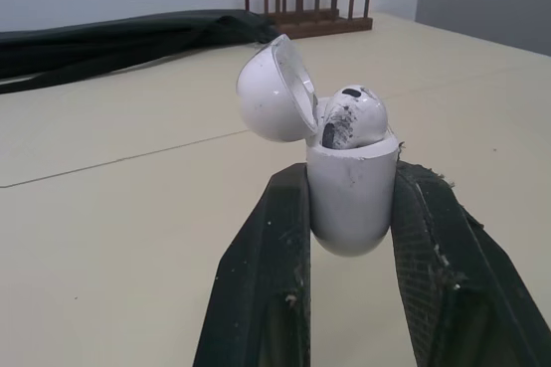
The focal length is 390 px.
The depth of the lid is eight centimetres.
